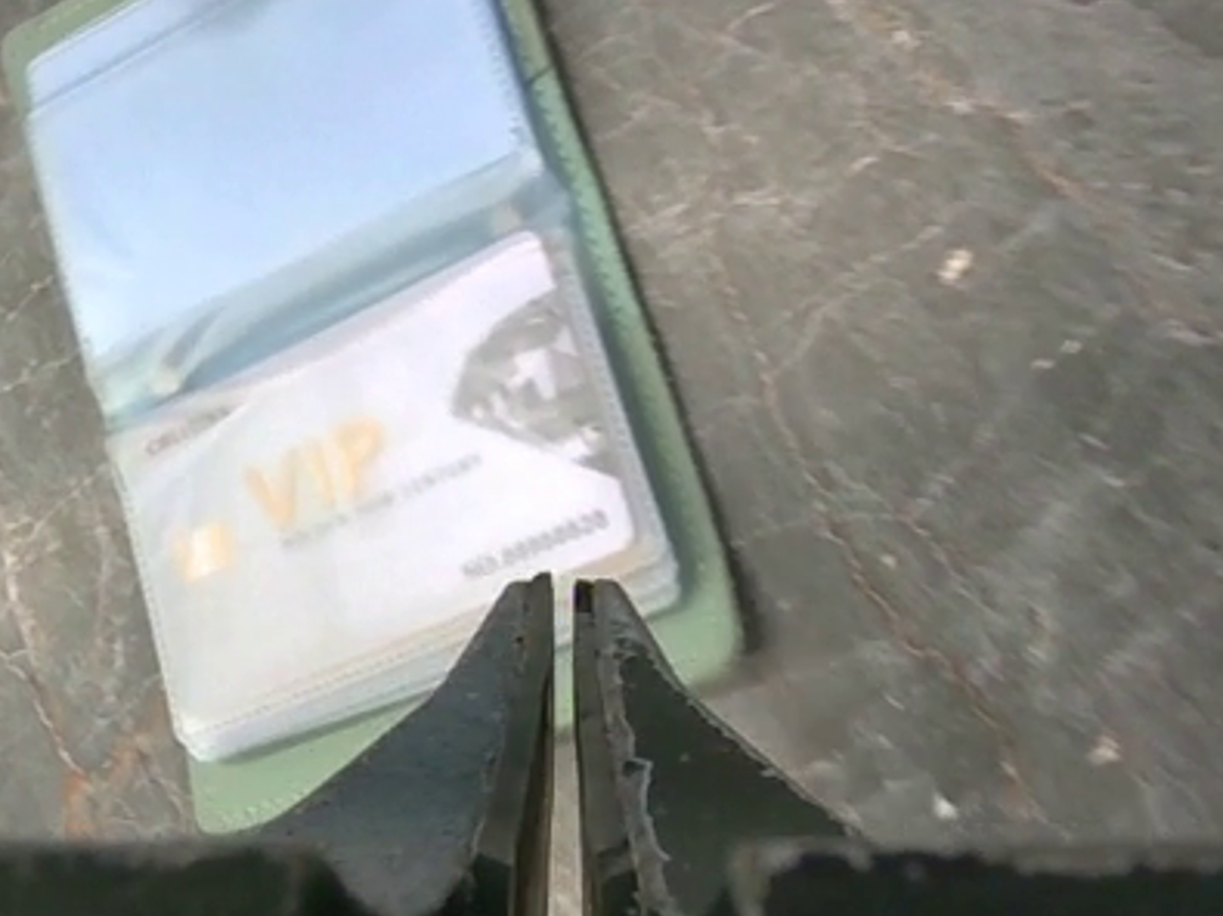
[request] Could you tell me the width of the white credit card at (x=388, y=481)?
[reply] roughly 2.1in
